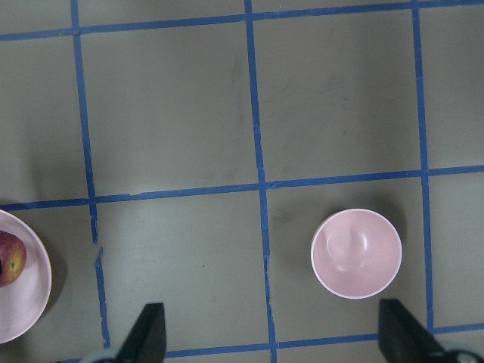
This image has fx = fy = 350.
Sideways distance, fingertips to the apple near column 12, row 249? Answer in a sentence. To be in line with the apple near column 12, row 249, the fingertips should slide 315 mm left.
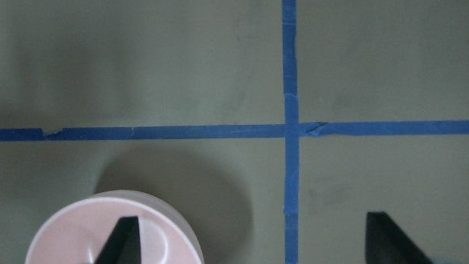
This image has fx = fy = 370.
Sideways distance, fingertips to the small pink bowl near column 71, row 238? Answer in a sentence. To be in line with the small pink bowl near column 71, row 238, the fingertips should slide 120 mm left.
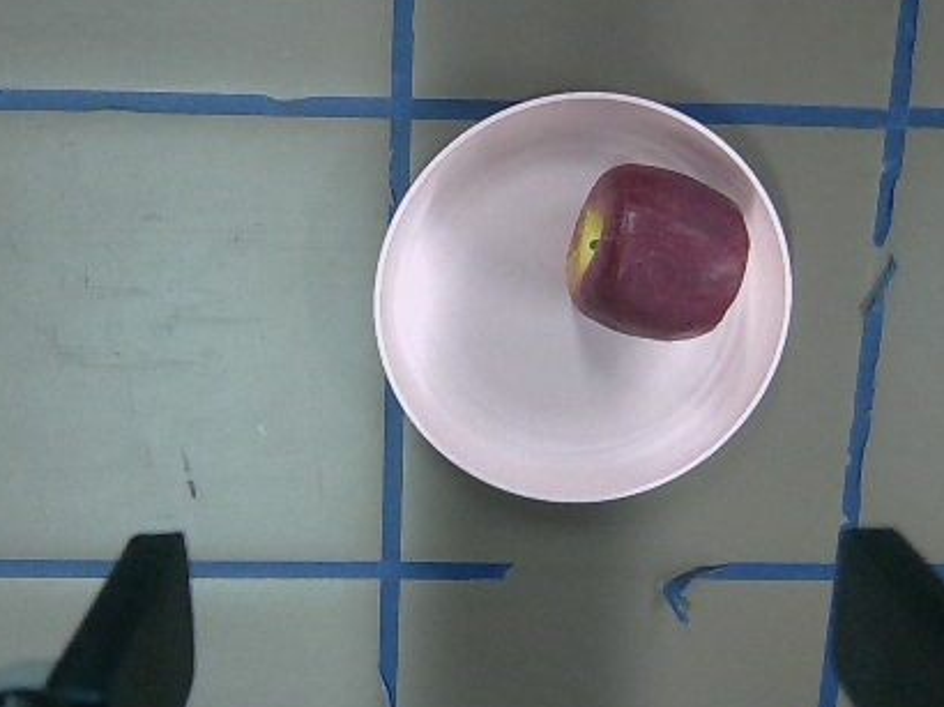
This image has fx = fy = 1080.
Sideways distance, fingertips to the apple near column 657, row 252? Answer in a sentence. To be in line with the apple near column 657, row 252, the fingertips should slide 75 mm right.
